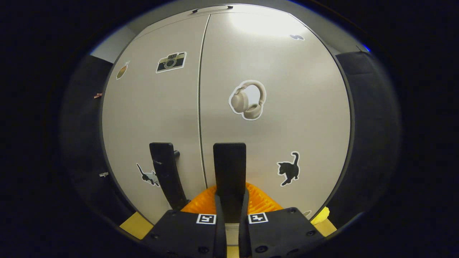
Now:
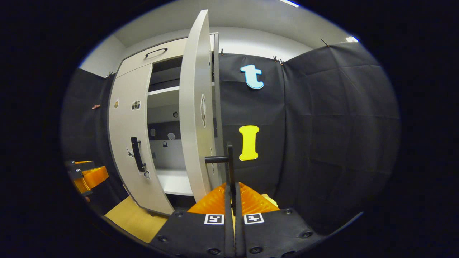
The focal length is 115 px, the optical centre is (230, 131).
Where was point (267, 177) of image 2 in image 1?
hidden
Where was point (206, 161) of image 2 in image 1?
moved
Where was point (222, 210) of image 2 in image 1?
on the gripper
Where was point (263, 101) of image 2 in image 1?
hidden
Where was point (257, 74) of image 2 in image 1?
hidden
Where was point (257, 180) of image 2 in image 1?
hidden
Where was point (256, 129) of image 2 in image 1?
hidden
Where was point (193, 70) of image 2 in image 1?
moved
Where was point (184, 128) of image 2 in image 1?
moved
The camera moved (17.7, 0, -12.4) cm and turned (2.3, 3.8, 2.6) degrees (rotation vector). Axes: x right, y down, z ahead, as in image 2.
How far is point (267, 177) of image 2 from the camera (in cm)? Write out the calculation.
Match in image 1: hidden, so can't triangulate
Depth ≈ 91.3 cm
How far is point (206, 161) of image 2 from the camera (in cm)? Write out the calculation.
Match in image 1: it moved, so can't triangulate
Depth ≈ 14.1 cm
